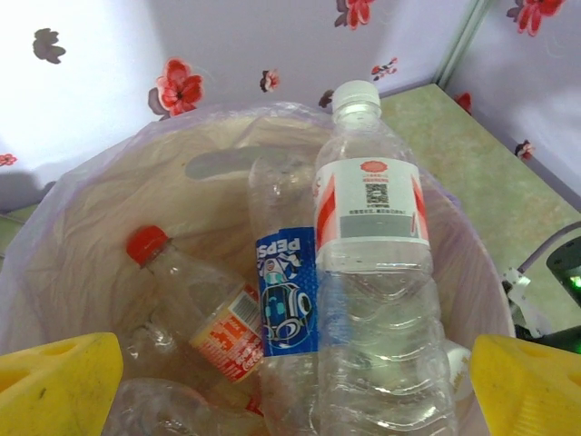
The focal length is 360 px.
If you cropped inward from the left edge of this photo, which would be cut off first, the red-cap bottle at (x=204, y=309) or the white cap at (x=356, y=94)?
the red-cap bottle
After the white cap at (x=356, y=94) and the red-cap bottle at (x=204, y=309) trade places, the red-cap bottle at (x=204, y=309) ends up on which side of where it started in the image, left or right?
right
